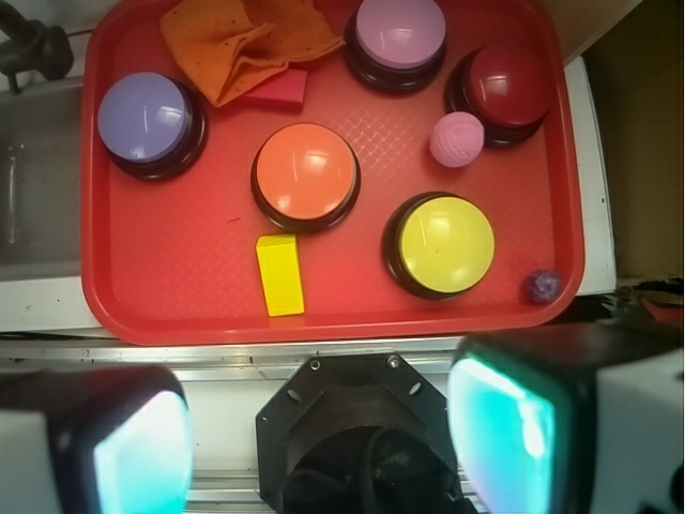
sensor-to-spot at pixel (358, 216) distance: 29.2 cm
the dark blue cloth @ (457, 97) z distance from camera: no dark blue cloth visible
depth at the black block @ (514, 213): not in view
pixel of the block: (280, 274)
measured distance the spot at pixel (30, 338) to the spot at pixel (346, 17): 39.4 cm
